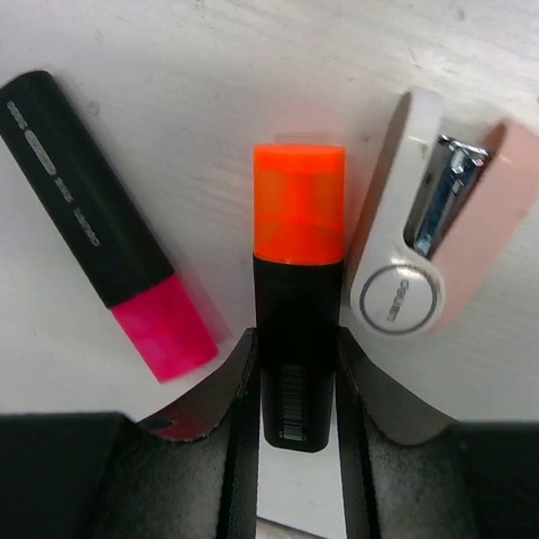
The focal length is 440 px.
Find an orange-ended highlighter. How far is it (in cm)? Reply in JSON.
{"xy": [298, 179], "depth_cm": 11.6}
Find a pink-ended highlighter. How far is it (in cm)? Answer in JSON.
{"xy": [75, 184], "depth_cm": 13.1}
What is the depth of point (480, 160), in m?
0.112
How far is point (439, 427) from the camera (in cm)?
6.9
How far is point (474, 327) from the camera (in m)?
0.149
